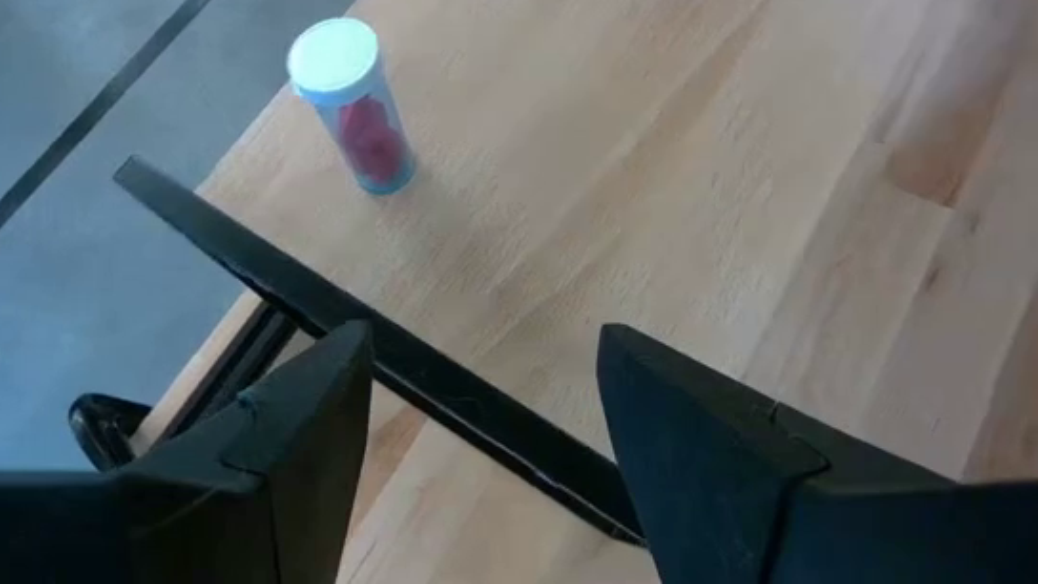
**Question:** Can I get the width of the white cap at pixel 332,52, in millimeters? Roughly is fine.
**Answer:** 26 millimetres.

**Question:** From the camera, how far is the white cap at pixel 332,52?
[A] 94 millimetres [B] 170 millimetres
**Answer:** [B] 170 millimetres

